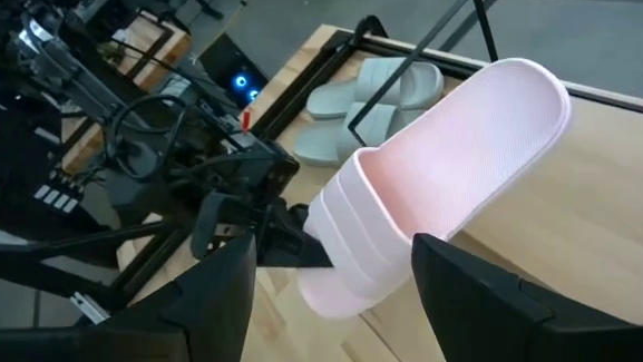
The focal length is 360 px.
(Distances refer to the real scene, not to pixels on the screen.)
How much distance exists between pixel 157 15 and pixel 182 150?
6.090 ft

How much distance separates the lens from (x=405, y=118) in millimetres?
561

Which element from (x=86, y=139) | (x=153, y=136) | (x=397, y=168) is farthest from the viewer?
(x=86, y=139)

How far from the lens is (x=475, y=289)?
76mm

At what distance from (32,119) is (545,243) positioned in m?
2.224

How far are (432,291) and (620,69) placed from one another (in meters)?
1.570

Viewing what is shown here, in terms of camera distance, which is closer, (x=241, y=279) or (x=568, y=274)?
(x=241, y=279)

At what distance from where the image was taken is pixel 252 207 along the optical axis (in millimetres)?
321

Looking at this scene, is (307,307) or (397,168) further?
(307,307)

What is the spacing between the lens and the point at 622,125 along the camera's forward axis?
41.4 centimetres

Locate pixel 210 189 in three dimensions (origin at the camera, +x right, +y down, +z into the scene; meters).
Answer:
(-0.111, 0.009, 0.357)

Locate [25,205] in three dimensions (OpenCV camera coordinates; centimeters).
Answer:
(-131.0, 10.8, 153.7)

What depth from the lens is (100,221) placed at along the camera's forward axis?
180.6cm

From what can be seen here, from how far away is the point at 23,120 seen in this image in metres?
1.738

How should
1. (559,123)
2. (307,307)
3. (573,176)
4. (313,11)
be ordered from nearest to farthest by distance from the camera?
(559,123), (573,176), (307,307), (313,11)

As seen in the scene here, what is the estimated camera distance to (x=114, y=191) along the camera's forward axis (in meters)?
0.316

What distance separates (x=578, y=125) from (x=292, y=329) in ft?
1.462

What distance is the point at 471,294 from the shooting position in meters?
0.077

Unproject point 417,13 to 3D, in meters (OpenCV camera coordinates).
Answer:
(0.551, -0.966, 2.124)

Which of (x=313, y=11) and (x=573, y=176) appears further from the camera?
(x=313, y=11)

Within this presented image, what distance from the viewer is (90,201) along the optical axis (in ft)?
5.792

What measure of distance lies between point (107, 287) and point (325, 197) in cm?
64.8

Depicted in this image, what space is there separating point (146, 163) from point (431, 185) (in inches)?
9.48
